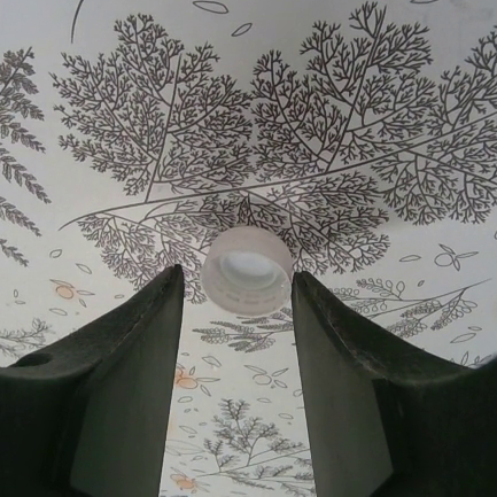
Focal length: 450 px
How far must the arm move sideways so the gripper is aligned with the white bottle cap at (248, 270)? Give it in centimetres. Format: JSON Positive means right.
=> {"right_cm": 0.4}
